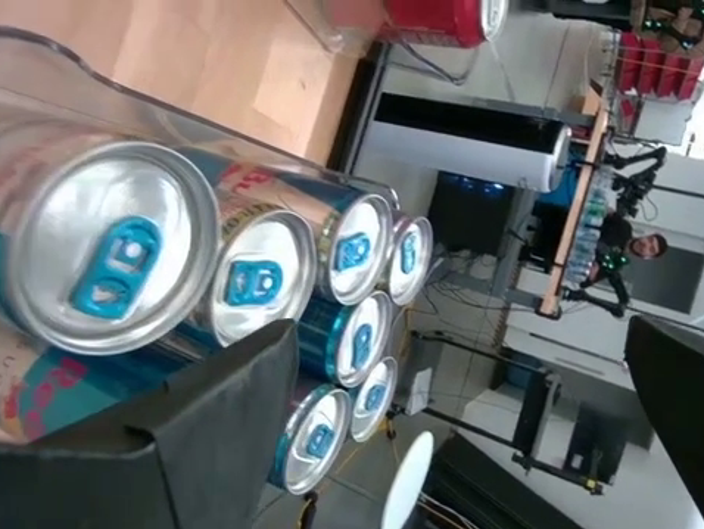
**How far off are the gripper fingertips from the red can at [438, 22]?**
270 mm

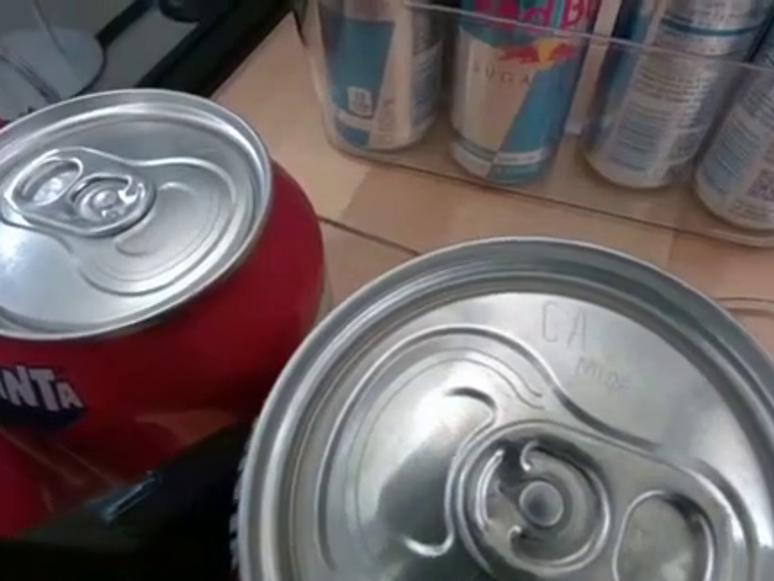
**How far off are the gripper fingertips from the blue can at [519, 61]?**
159 mm

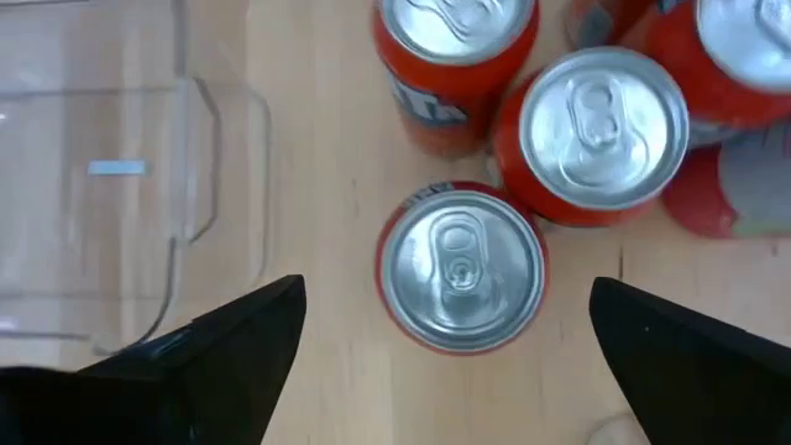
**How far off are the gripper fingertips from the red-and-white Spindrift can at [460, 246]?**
31 mm

